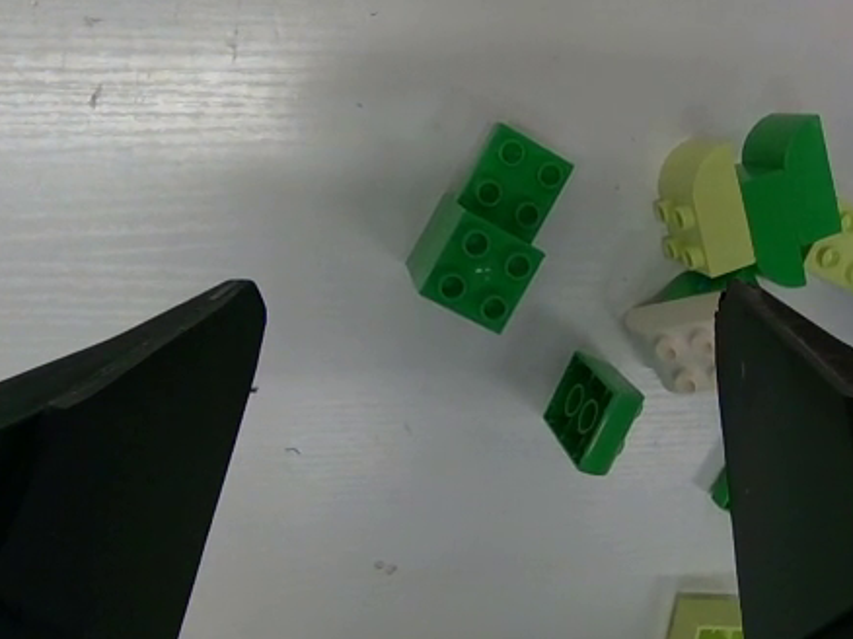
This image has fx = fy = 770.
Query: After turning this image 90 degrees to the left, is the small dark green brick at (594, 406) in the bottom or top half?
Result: Top
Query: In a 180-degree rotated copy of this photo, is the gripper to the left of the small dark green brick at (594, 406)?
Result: No
